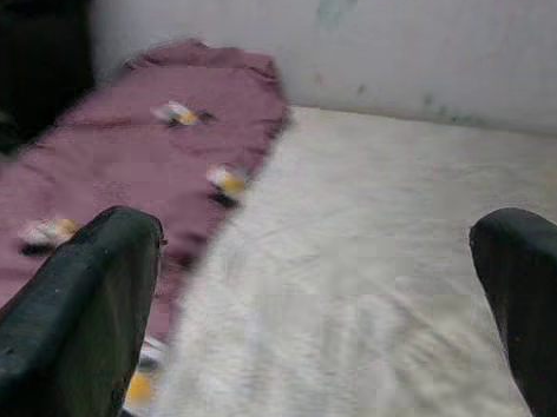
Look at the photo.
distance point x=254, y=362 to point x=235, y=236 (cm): 26
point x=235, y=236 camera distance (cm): 80
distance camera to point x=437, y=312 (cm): 67
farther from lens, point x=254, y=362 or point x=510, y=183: point x=510, y=183
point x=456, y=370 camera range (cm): 59
